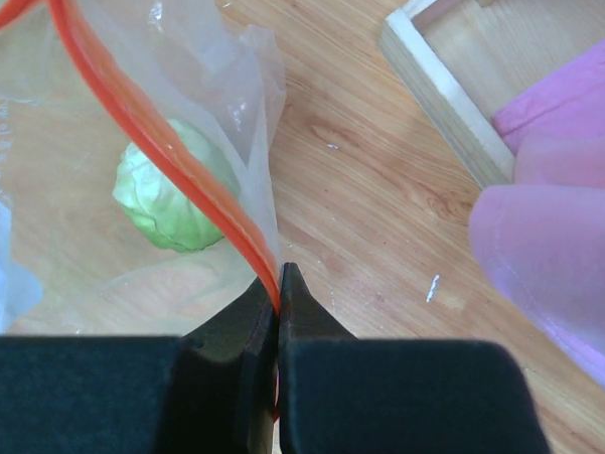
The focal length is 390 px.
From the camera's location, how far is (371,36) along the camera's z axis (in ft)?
1.160

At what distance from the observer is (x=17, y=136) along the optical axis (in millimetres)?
368

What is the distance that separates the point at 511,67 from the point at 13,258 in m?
0.494

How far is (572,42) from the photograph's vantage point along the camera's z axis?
0.340 m

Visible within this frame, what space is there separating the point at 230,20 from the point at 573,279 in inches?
13.73

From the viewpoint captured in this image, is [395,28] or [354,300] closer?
[395,28]

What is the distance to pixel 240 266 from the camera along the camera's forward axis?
360 mm

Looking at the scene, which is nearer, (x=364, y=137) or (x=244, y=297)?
(x=244, y=297)

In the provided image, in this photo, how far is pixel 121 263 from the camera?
36.5cm

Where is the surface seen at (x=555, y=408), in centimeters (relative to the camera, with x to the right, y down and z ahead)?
(22.6, 16.2, 35.0)

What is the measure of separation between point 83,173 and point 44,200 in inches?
1.80

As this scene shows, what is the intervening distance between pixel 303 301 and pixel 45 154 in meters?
0.371

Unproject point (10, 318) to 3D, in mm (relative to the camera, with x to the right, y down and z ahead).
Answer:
(-280, 88, 370)

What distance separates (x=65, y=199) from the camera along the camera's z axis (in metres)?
0.366

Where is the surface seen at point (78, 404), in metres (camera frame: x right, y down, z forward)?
(-0.017, 0.014, 0.030)

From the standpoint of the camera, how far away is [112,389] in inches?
1.20

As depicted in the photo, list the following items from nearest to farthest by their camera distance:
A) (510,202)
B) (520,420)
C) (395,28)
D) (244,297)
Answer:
(520,420), (244,297), (510,202), (395,28)

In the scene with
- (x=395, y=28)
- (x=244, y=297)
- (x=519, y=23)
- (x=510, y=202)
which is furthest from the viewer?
(x=519, y=23)

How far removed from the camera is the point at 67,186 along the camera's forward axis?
14.42 inches

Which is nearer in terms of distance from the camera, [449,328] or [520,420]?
[520,420]

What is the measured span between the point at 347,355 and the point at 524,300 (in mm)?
153

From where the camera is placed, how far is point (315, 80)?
1.168 ft

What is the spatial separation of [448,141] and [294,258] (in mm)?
174
